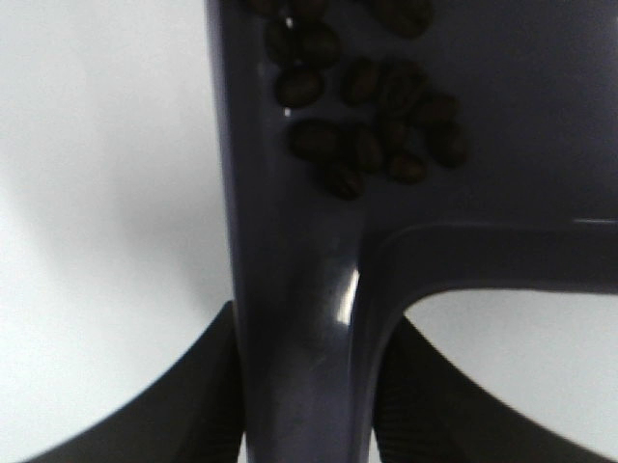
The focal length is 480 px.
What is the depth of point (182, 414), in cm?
7.1
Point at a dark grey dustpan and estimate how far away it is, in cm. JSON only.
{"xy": [329, 269], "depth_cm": 12.2}
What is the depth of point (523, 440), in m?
0.064
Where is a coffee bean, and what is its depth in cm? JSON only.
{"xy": [299, 87], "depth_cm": 10.4}
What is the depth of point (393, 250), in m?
0.121
